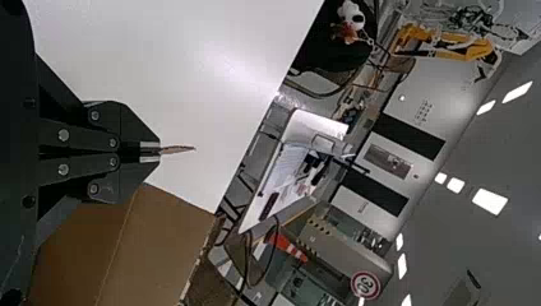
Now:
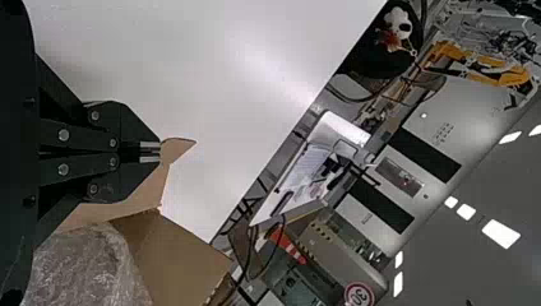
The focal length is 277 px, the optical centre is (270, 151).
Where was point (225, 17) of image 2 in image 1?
[150, 39]
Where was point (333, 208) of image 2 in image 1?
[329, 202]
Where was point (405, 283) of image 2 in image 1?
[408, 264]
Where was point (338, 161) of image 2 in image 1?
[318, 156]
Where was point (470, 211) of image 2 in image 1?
[459, 183]
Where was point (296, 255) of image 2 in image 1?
[298, 254]
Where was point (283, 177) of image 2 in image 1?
[265, 180]
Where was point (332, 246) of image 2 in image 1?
[333, 240]
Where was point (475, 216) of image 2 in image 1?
[464, 188]
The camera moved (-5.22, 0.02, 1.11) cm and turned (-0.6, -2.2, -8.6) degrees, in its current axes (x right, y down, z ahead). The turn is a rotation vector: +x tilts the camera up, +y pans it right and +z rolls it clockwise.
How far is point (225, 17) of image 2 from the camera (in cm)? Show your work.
Match in image 1: (150, 39)
Lens distortion: small
Corrected for the turn = (150, 39) rotated by (0.6, 2.2, 8.6) degrees = (180, 22)
Shift in x = 180 - 225 = -45 px
Pixels from centre = 180 - 270 = -90 px
Depth = (focal length * move right - pixels from centre * move ahead) / shift = (277 * (-5.22) - (-90) * 1.11) / (-45) = (-1445.94 - (-99.9)) / (-45) = -1346.04 / (-45) = 29.9 cm
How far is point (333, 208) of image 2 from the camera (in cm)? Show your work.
Match in image 1: (329, 202)
Lens distortion: small
Corrected for the turn = (329, 202) rotated by (0.6, 2.2, 8.6) degrees = (332, 209)
Shift in x = 332 - 333 = -1 px, too small to triangulate
Depth by eye: about 1012.3 cm
